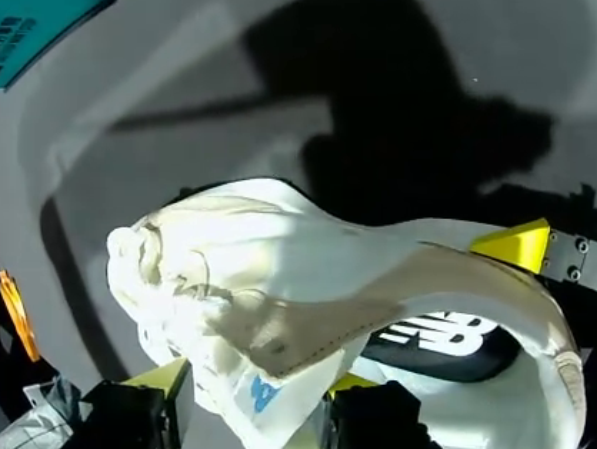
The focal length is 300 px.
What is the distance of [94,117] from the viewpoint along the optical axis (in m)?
0.231

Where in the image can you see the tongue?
[260, 382]

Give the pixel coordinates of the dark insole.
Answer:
(446, 345)

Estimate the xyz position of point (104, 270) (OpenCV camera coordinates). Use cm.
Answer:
(-20.8, 4.7, 27.6)

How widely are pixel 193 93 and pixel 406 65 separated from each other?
0.141 meters

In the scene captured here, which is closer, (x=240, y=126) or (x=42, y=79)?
(x=240, y=126)

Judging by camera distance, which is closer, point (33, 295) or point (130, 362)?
point (130, 362)

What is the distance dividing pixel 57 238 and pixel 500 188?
45.9cm

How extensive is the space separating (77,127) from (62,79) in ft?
0.258

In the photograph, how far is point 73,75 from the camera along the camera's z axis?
0.231m

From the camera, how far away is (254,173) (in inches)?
7.49

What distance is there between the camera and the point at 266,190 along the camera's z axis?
0.182 metres

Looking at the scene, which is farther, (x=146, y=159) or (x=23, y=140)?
(x=23, y=140)

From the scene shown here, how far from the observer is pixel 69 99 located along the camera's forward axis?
0.241m

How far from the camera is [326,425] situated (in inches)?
3.11

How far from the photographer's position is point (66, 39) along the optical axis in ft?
0.739

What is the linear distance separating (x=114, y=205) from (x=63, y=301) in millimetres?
245

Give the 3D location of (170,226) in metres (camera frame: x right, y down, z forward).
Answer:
(-0.071, 0.000, 0.158)

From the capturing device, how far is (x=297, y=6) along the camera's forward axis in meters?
0.152
